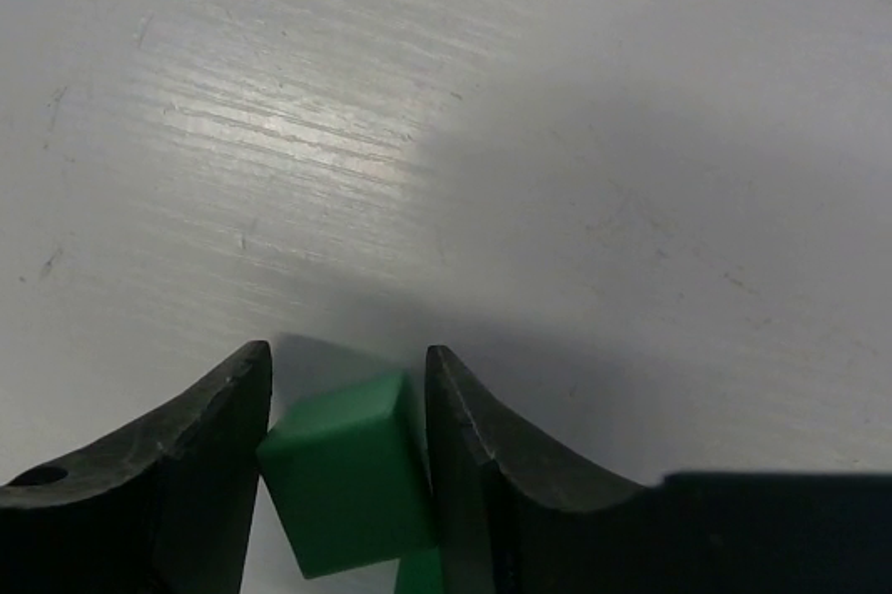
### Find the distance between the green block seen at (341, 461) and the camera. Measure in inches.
5 in.

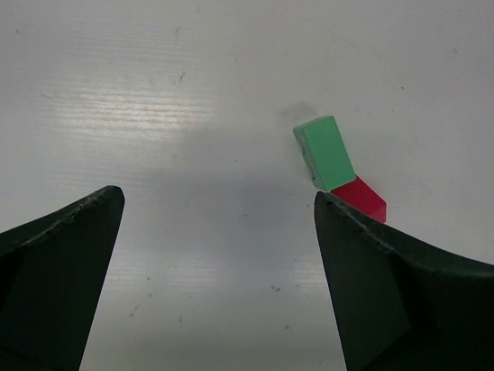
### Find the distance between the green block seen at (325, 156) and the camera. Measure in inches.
12 in.

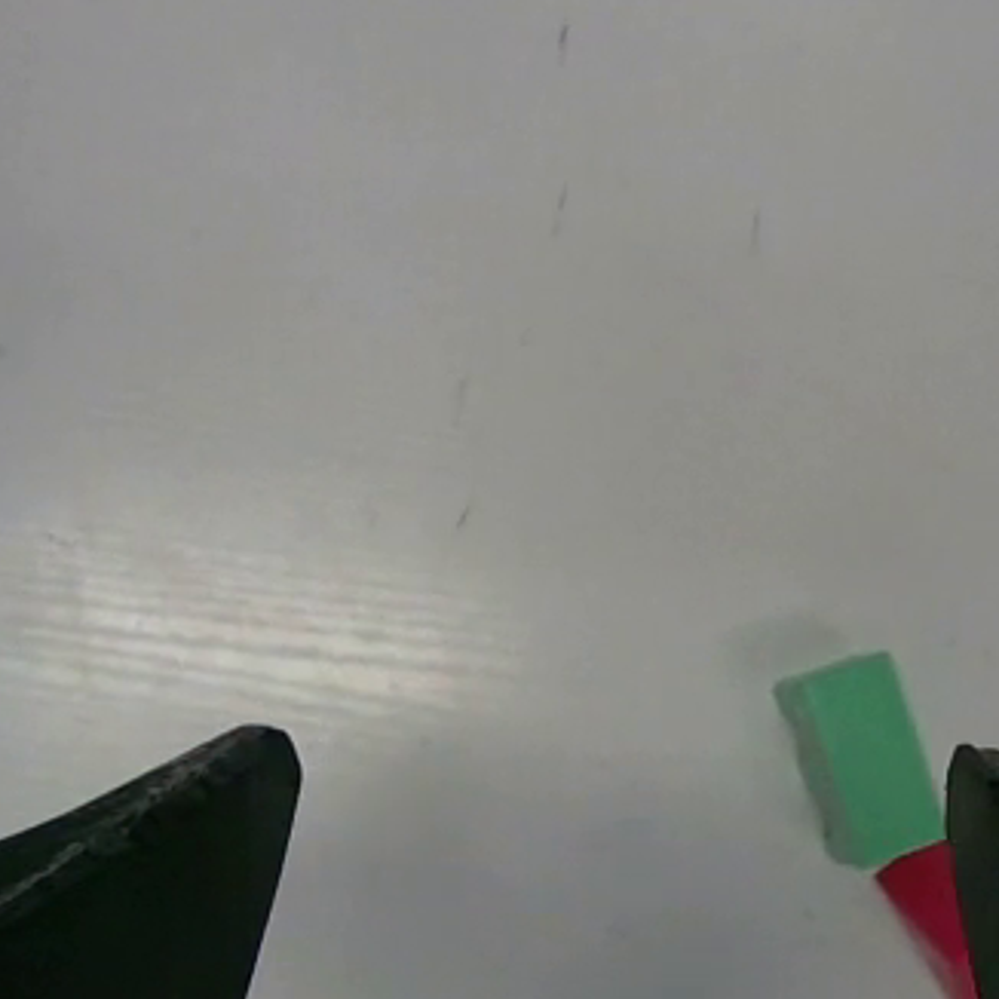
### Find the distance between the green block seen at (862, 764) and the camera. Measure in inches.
14 in.

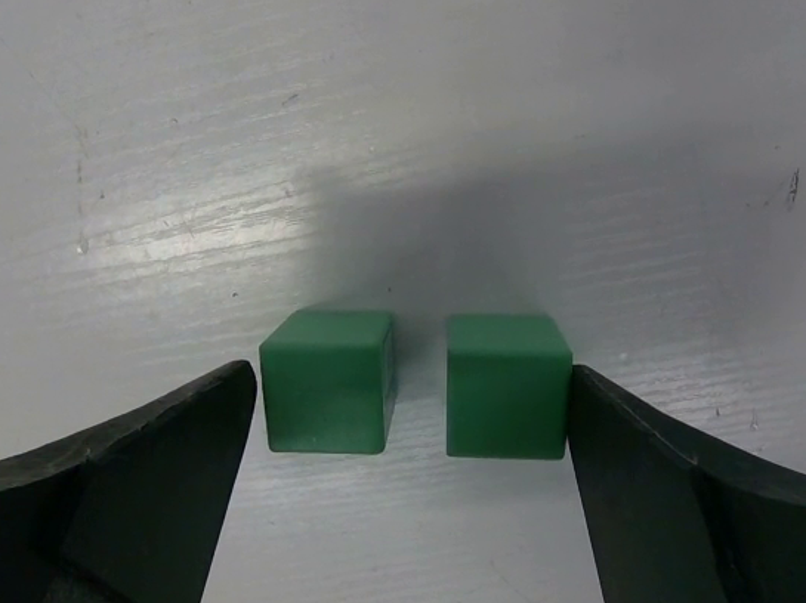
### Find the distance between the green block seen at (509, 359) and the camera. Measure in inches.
5 in.

